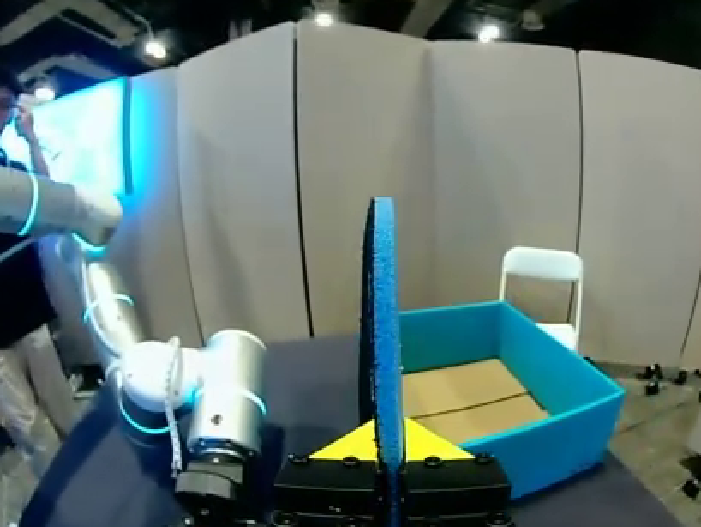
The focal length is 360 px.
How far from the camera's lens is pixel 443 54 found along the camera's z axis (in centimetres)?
162.9

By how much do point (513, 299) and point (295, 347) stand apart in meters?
1.38

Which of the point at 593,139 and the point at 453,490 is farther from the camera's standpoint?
the point at 593,139

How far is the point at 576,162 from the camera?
1.56 m

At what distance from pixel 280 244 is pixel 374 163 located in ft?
1.88

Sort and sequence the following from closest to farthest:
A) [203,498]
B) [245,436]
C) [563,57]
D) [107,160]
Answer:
[203,498]
[245,436]
[563,57]
[107,160]

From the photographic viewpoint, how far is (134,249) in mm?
1816

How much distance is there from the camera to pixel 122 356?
17.89 inches

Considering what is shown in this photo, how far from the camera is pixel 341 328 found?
1.77m

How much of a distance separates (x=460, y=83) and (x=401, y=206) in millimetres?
731

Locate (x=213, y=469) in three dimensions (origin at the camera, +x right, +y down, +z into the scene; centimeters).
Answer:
(-15.6, 21.7, 32.6)

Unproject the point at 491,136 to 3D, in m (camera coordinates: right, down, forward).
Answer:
(0.700, -0.663, 1.672)

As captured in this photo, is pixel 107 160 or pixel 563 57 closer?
pixel 563 57

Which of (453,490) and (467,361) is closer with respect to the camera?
(453,490)

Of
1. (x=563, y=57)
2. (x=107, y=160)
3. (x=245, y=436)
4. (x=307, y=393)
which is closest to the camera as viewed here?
(x=245, y=436)

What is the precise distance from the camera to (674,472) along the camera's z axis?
885 mm

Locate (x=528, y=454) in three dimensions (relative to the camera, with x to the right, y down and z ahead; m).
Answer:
(0.205, 0.223, 0.343)

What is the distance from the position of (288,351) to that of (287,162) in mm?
938

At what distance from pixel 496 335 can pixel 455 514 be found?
70.6 cm

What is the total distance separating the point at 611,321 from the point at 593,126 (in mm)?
1104

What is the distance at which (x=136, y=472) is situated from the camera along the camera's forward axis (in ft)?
1.46

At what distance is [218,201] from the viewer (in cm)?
173.5

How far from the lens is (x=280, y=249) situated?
5.380 ft
